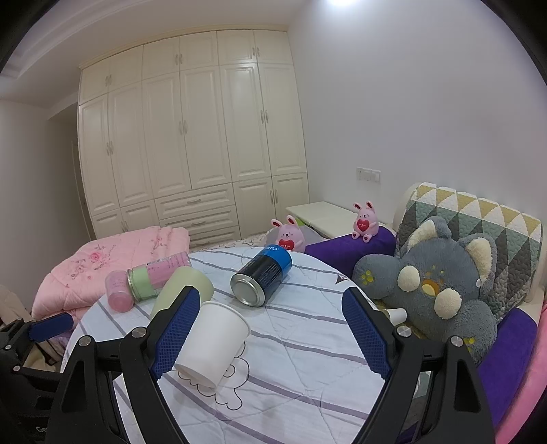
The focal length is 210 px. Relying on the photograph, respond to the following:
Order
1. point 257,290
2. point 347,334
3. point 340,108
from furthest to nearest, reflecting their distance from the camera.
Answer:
1. point 340,108
2. point 257,290
3. point 347,334

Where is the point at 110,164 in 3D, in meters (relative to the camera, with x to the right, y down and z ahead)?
(-1.513, -0.669, 1.511)

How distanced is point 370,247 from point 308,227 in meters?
0.689

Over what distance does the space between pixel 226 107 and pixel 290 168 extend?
0.887 meters

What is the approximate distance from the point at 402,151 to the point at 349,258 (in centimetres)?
70.1

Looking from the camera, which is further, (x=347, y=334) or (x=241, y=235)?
(x=241, y=235)

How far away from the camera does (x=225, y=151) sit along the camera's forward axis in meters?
1.833

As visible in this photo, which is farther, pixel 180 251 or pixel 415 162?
pixel 180 251

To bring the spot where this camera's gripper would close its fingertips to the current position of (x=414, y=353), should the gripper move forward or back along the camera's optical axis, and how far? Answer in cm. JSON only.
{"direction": "back", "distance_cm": 7.3}

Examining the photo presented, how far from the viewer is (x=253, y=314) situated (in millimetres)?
307

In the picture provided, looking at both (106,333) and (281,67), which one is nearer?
(106,333)

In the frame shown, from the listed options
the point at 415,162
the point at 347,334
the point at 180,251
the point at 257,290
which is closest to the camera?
the point at 347,334

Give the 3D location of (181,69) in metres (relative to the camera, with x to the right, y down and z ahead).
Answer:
(-0.848, -1.586, 1.430)

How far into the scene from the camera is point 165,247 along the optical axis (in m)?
1.155

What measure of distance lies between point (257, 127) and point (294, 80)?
0.698 m

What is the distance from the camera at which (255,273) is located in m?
0.315

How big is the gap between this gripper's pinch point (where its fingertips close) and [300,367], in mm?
141

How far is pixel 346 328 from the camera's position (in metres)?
0.249

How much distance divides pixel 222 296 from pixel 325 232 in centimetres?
97.9

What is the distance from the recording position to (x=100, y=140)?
139.4cm

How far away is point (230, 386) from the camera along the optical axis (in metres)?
0.188

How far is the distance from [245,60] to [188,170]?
127.0 centimetres

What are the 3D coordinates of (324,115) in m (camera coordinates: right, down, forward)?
(0.461, -0.993, 1.520)

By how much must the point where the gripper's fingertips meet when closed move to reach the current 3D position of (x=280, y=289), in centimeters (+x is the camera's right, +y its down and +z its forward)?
(1.8, 5.9, 22.8)

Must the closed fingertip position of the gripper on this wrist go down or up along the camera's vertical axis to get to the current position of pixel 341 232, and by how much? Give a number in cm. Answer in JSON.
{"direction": "up", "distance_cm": 4.7}

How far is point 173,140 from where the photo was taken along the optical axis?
1654mm

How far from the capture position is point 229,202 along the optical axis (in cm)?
198.9
